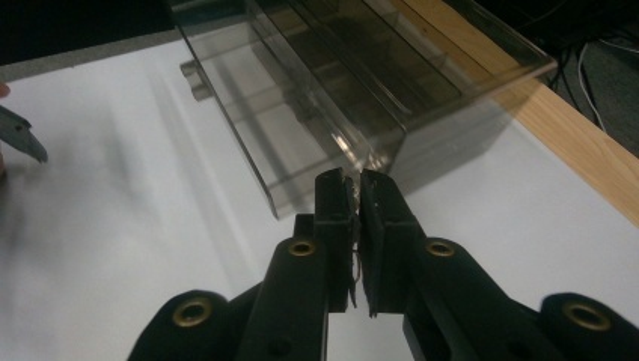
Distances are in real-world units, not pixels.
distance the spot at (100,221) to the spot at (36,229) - 44 mm.
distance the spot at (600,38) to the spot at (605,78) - 248 mm.
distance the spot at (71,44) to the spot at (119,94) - 1043 mm.
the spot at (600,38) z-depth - 1493 mm.
